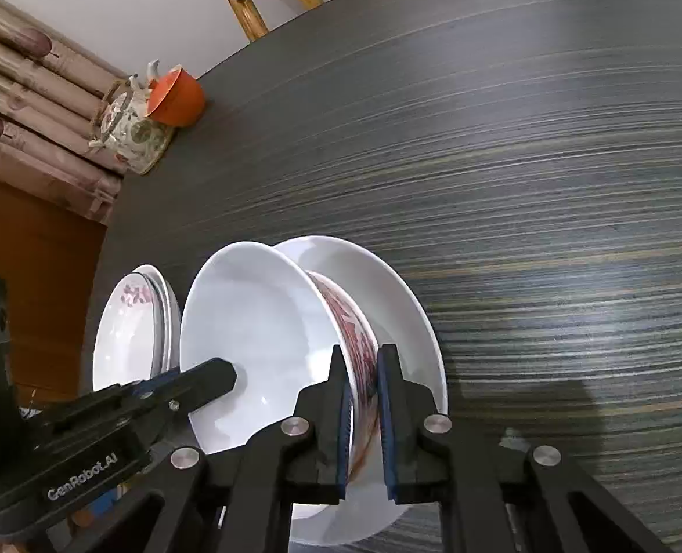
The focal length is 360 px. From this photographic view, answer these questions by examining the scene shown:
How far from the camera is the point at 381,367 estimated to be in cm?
10.5

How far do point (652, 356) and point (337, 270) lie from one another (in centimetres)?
15.4

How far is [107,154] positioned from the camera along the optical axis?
30.13 inches

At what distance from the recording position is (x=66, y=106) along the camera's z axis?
0.657m

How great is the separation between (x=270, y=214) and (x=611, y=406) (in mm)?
265

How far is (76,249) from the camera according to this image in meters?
0.868

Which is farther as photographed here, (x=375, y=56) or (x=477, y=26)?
(x=375, y=56)

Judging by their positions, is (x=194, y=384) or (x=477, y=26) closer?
(x=194, y=384)

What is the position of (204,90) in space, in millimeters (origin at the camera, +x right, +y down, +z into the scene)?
(-205, -273, 464)

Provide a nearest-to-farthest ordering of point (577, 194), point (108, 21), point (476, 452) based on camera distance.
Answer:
point (476, 452)
point (577, 194)
point (108, 21)

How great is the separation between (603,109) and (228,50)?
76.7 centimetres

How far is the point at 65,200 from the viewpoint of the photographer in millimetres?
766

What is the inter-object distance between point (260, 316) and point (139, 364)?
228mm

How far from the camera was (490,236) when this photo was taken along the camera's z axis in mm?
184

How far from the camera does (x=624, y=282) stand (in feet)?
0.451

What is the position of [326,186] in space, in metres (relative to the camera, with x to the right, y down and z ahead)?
(-0.011, -0.065, 0.261)

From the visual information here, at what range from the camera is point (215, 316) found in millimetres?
168

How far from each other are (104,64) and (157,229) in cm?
71.3

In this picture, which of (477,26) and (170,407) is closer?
(170,407)

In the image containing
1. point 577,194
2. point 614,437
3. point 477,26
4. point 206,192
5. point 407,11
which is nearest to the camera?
point 614,437

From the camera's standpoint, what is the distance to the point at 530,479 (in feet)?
0.196

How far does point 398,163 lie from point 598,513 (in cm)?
22.2

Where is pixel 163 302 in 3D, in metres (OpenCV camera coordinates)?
(-0.149, 0.023, 0.281)
